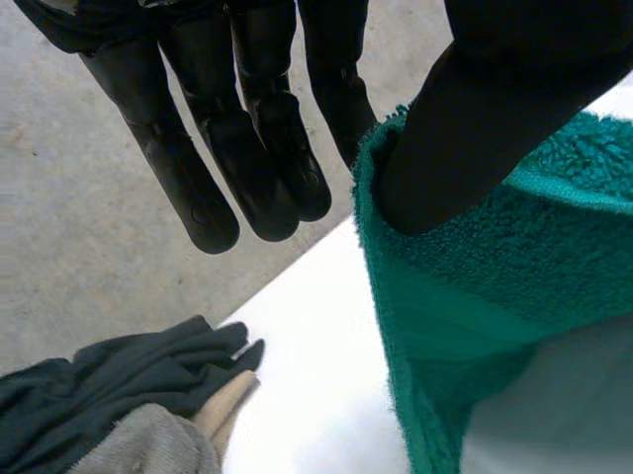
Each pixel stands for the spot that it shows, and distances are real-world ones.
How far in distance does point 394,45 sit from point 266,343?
625mm

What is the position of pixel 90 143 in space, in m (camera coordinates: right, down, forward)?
(-0.340, -0.145, 0.577)

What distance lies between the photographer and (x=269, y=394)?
38.5 cm

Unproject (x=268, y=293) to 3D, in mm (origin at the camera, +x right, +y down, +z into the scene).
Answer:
(-82, 89, 648)

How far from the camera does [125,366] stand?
39.3 centimetres

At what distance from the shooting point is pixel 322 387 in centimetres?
34.5

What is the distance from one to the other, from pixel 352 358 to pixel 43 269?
48.8 centimetres

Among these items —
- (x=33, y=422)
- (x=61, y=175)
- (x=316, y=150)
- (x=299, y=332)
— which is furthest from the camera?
(x=316, y=150)

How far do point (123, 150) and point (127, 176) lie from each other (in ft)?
0.129

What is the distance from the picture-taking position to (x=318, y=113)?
0.714m

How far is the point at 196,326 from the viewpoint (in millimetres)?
468

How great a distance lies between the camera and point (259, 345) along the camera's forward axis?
474 millimetres

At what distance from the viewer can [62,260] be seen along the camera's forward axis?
1.885 ft

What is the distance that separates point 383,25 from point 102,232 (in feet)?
2.082

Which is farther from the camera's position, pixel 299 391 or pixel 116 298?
pixel 116 298

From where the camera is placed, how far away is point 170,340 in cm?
43.1

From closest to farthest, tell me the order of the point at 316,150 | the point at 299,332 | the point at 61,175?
the point at 299,332 → the point at 61,175 → the point at 316,150

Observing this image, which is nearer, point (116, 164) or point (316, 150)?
point (116, 164)

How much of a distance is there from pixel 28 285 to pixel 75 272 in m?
0.063

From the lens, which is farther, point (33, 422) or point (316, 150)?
point (316, 150)

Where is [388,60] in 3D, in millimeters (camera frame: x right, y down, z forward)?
(139, -355, 763)

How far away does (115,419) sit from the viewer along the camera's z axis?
339mm

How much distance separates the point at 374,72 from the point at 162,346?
0.620 m
